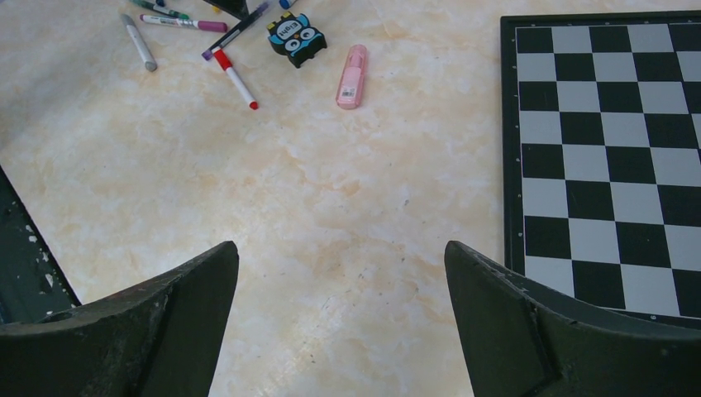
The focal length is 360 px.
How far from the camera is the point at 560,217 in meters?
0.301

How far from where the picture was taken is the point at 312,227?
13.97 inches

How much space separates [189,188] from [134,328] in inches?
13.63

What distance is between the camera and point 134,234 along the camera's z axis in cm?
38.3

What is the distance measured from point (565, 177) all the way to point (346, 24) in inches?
12.20

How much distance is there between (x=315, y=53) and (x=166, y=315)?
40.5cm

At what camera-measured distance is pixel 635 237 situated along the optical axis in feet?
0.939

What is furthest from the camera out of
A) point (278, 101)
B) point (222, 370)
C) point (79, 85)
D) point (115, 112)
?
point (79, 85)

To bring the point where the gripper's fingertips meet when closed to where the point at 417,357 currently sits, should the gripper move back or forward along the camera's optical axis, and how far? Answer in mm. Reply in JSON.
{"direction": "forward", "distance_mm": 149}

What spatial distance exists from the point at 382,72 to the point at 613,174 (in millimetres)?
252

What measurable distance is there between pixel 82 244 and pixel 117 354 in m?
0.405

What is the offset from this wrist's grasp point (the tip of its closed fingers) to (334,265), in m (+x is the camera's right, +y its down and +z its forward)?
(-0.011, 0.040, 0.189)

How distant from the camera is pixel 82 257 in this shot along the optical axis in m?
0.382

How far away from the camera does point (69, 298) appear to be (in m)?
0.366

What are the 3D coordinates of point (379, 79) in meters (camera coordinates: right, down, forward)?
(0.032, -0.138, 0.408)

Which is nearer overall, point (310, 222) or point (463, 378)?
point (463, 378)

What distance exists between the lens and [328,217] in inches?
14.03

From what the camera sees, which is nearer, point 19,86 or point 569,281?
point 569,281

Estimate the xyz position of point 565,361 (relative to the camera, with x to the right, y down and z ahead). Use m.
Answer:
(0.042, 0.031, 0.068)

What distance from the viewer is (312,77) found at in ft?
1.392

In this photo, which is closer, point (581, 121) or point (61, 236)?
point (581, 121)

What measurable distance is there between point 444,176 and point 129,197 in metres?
0.347

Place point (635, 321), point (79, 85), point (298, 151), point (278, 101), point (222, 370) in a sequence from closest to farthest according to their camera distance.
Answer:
point (635, 321)
point (222, 370)
point (298, 151)
point (278, 101)
point (79, 85)

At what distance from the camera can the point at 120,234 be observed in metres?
0.386

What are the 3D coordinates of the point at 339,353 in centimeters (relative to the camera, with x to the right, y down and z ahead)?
(-1.0, 13.2, 30.9)

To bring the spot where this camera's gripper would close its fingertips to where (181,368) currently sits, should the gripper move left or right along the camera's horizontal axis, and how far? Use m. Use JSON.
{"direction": "left", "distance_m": 0.043}

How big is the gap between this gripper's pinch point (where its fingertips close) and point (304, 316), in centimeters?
19.8
